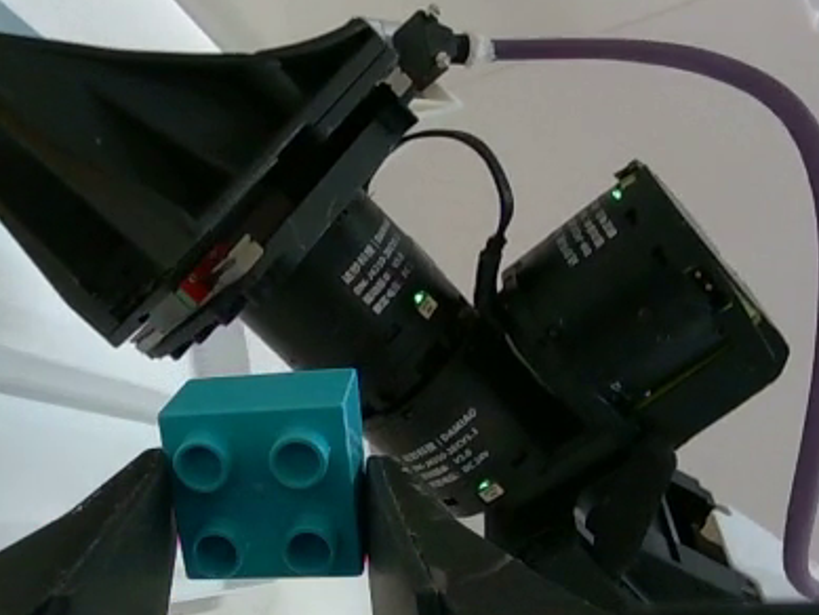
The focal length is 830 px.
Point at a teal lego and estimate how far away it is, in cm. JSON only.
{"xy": [262, 447], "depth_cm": 13.5}
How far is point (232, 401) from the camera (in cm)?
13.9
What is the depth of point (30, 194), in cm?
23.8
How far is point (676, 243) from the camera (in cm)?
21.8
